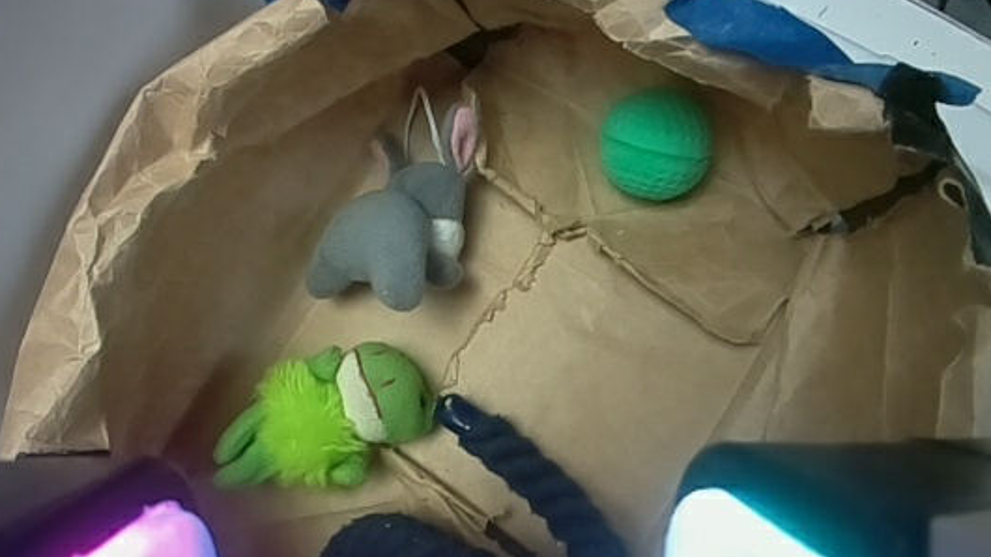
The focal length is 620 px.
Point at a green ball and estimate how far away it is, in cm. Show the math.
Pixel: (657, 144)
Edge pixels: (601, 152), (711, 139)
Apparent span = sqrt((711 - 601)^2 + (152 - 139)^2) = 111 px
Actual span ≈ 3.8 cm
Depth = focal length * actual span / apparent span = 620 * 3.8 / 111 = 21.2 cm
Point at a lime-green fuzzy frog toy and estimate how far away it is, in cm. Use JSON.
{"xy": [322, 419], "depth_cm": 20.9}
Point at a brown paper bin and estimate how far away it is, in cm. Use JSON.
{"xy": [172, 144], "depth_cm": 18.7}
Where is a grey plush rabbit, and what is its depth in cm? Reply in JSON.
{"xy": [395, 232], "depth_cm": 20.9}
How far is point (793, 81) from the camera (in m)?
0.139
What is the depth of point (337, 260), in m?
0.219
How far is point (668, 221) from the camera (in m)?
0.236
